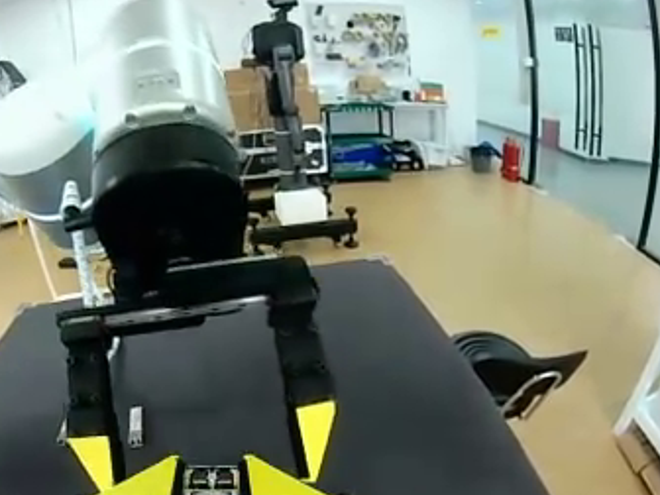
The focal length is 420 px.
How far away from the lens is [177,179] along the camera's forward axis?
0.149 meters

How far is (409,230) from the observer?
271.6 centimetres

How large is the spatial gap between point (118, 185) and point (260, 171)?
9.636 feet

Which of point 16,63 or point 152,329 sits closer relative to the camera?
point 152,329

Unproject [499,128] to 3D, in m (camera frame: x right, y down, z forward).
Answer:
(1.896, -1.318, 4.143)

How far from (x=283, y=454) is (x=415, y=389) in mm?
170

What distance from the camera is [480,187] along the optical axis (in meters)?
3.656

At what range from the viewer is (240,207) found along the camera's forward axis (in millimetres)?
172

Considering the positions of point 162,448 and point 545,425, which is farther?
point 545,425

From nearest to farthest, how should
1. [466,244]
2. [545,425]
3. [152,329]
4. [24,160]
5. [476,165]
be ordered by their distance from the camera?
[152,329] → [24,160] → [545,425] → [466,244] → [476,165]

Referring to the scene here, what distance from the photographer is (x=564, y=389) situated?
55.00 inches

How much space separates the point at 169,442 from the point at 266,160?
2796mm

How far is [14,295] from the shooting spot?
2.135 metres

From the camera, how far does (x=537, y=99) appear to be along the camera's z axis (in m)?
3.556

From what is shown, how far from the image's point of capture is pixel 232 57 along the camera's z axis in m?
3.214

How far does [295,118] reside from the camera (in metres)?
2.197

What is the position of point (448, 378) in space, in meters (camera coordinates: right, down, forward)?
(0.147, 0.147, 0.464)

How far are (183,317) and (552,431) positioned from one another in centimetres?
147.7

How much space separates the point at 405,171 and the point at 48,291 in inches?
128.80

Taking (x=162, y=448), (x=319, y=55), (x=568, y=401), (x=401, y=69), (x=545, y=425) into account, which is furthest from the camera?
(x=401, y=69)

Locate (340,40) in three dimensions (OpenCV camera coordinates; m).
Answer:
(0.195, -1.883, 3.455)

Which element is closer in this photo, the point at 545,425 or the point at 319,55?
the point at 545,425

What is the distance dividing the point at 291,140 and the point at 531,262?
1.581m
